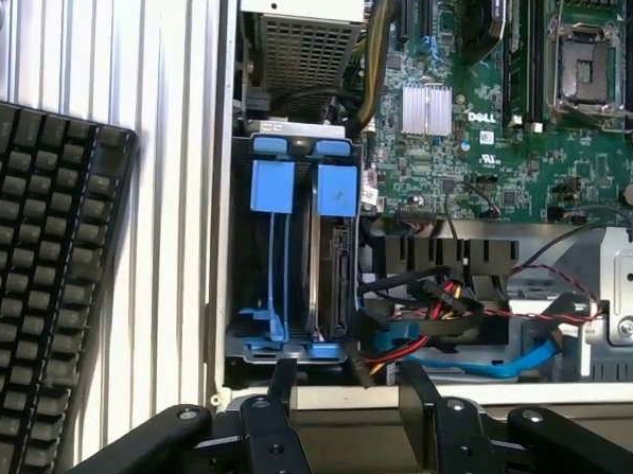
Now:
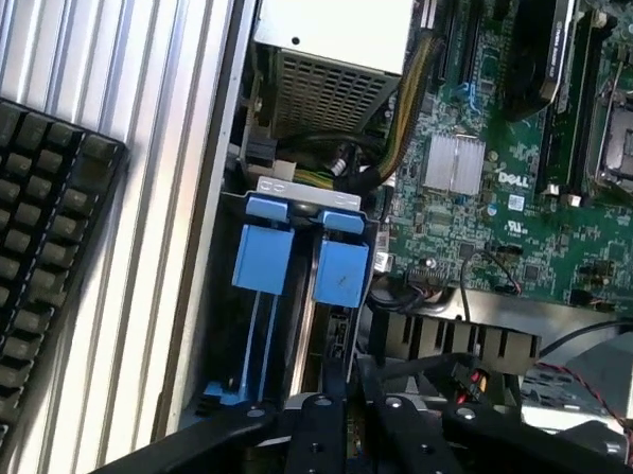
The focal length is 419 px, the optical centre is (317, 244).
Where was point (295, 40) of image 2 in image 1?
[273, 6]
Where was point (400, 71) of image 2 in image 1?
[363, 22]
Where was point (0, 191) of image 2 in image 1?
[34, 185]
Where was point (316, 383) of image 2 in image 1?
[330, 284]
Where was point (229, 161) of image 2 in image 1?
[234, 114]
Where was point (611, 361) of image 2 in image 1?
[583, 256]
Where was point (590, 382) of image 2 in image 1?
[569, 279]
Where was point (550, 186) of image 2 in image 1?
[514, 117]
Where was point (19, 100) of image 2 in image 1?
[36, 106]
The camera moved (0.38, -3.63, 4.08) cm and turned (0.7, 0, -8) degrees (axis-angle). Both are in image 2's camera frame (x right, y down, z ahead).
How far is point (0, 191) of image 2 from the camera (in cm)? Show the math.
In image 1: (34, 185)
Lens distortion: small
Without the rotation = (34, 185) rotated by (-0.7, 0, 8) degrees = (45, 152)
Shift in x = 45 - 0 = 45 px
Pixels from centre = 45 - 317 = -272 px
Depth = (focal length * move right - pixels from centre * move ahead) / shift = (419 * 0.38 - (-272) * 4.08) / 45 = (159.22 - (-1109.76)) / 45 = 1268.98 / 45 = 28.2 cm
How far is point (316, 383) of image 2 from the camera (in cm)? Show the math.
In image 1: (330, 284)
Lens distortion: small
Without the rotation = (330, 284) rotated by (-0.7, 0, 8) degrees = (324, 291)
Shift in y = 291 - 383 = -92 px
Pixels from centre = 291 - 244 = 47 px
Depth = (focal length * move down - pixels from centre * move ahead) / shift = (419 * (-3.63) - 47 * 4.08) / (-92) = (-1520.97 - 191.76) / (-92) = -1712.73 / (-92) = 18.6 cm
